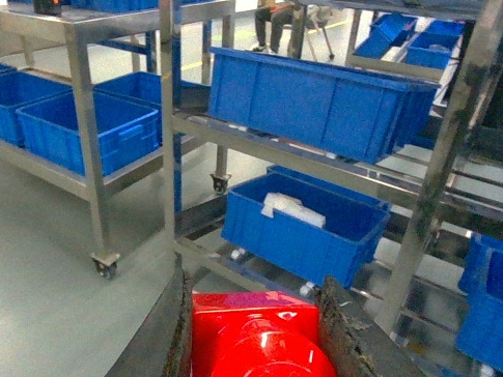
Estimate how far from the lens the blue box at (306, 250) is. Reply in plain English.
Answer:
It's roughly 45.5 inches from the lens.
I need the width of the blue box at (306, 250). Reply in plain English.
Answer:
My estimate is 16.5 inches.
